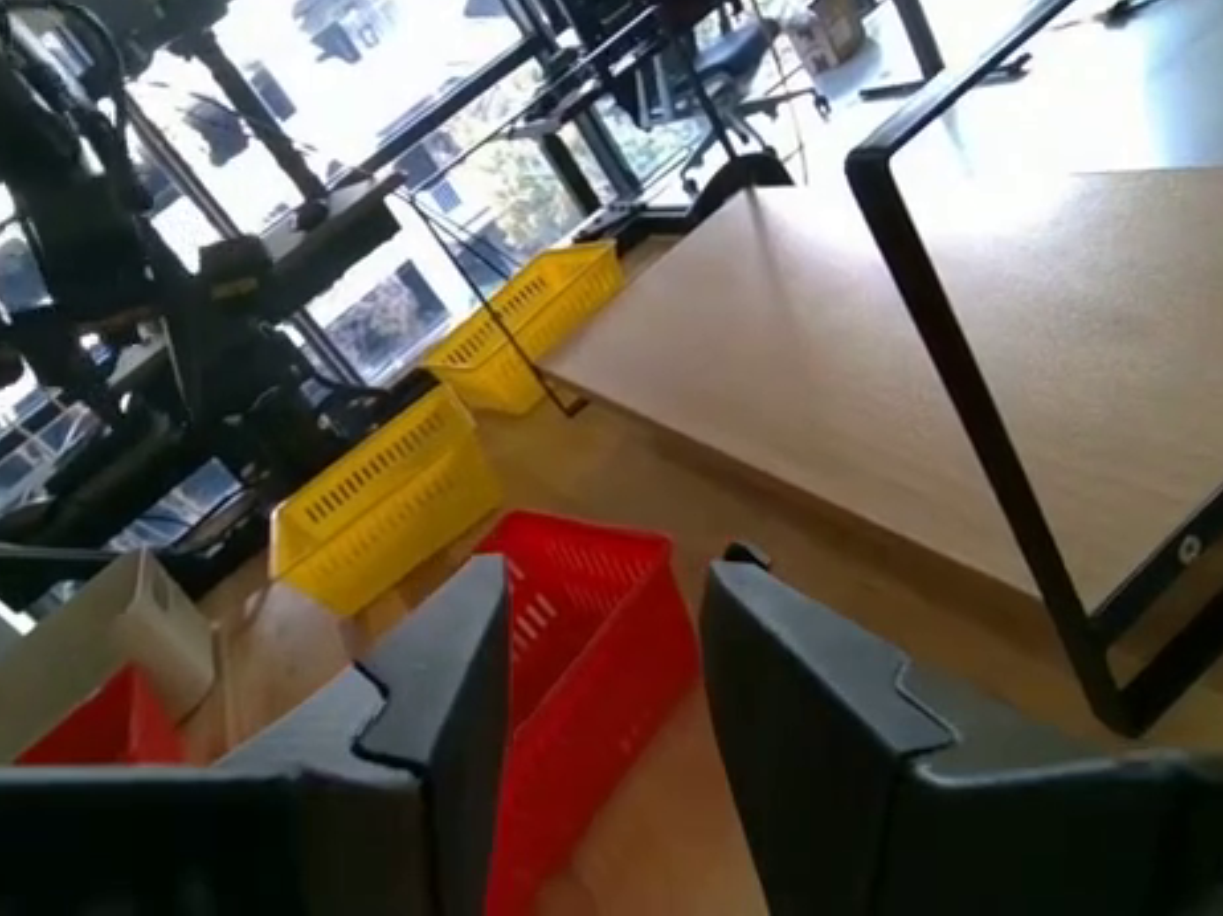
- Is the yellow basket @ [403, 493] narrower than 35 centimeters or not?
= yes
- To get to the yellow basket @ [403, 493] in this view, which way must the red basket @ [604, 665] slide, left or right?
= left
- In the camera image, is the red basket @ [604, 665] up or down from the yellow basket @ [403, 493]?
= down
